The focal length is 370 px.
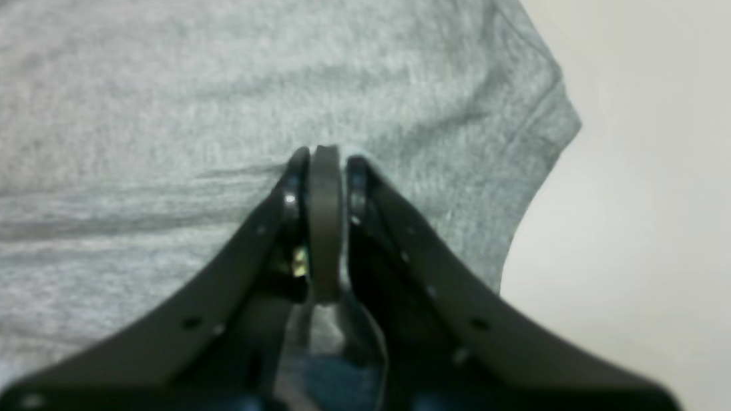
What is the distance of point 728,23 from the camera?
0.528ft

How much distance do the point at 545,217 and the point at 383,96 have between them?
3.35 inches

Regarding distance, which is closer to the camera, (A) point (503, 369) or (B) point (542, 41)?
(A) point (503, 369)

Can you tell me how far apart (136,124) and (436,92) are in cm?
14.7

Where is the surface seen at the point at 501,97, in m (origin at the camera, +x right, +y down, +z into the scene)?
(0.058, -0.046, 0.156)

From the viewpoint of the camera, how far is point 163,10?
189 millimetres

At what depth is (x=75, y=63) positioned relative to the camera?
0.621ft

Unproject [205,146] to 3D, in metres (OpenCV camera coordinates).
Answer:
(-0.076, -0.028, 0.171)

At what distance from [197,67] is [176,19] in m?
0.032

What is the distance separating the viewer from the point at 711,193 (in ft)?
0.489

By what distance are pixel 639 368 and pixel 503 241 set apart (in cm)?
6.8

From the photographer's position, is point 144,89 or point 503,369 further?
point 144,89

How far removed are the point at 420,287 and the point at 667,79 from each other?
0.166 m

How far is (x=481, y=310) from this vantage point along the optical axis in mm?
62

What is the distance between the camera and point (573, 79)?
0.160 metres

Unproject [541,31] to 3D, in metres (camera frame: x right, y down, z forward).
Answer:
(0.080, -0.079, 0.165)

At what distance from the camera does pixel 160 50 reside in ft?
0.607

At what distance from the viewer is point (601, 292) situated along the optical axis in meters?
0.145

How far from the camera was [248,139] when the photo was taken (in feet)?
0.554

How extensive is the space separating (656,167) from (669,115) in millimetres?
24
